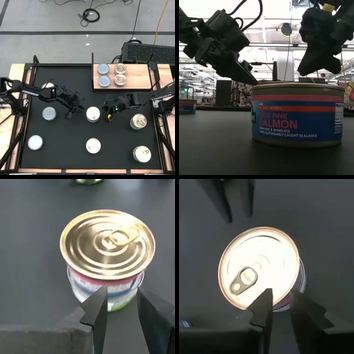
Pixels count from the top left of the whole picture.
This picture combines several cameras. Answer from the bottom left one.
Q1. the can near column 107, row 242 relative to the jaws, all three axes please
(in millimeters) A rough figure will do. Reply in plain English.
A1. To get to the can near column 107, row 242: 11 millimeters left, 27 millimeters up and 50 millimeters forward.

